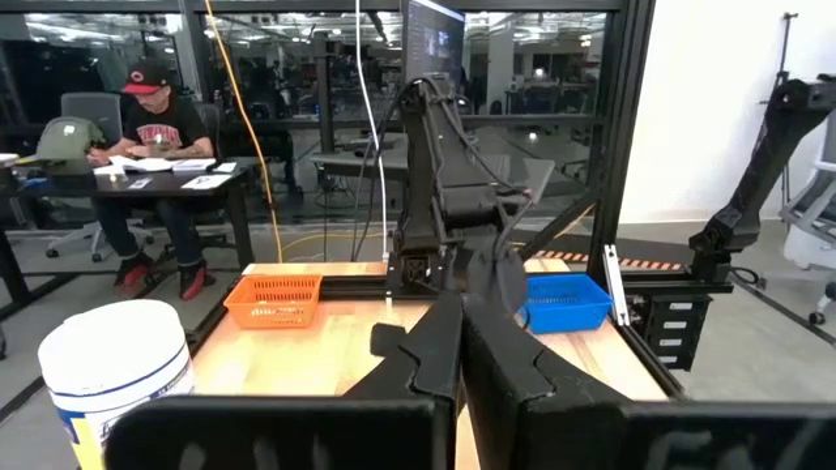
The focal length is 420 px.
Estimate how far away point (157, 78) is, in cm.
214.0
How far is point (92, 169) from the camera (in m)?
2.12
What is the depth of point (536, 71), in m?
3.30
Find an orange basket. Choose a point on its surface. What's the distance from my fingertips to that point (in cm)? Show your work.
Where the fingertips would meet: at (460, 313), depth ≈ 11.0 cm
Orange basket: at (271, 300), depth ≈ 81.2 cm
Ahead = object depth − fingertip depth = 81.2 − 11.0 = 70.2 cm
Right of the fingertips ≈ -30.0 cm
Down from the fingertips ≈ 9.9 cm
Total distance = √(ahead² + right² + down²) = √(70.2² + (-30.0)² + 9.9²) = 77.0 cm
